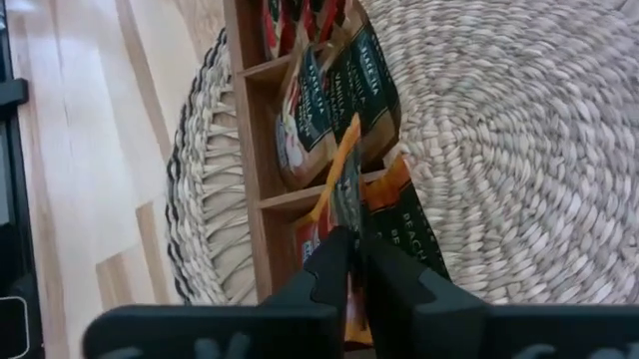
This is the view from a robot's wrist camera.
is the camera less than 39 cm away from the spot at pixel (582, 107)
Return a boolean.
True
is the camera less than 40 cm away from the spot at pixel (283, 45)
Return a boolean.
True
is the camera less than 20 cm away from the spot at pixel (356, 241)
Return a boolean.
True
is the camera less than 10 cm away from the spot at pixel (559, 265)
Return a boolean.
False
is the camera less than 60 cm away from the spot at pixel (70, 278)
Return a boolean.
True
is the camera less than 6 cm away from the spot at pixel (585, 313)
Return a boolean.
True
